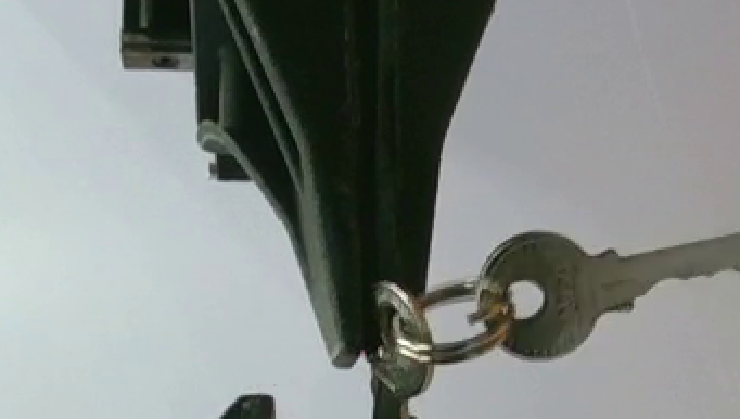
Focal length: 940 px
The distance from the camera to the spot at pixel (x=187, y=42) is 21.5 cm.
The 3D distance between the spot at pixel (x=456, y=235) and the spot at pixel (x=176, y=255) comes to 25.6 cm.
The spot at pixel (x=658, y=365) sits 71.2 cm from the camera.
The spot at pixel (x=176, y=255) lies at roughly 84.6 cm from the camera.
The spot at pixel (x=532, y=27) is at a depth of 79.6 cm.
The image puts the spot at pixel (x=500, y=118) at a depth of 78.8 cm.
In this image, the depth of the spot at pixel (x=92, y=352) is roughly 85.0 cm.
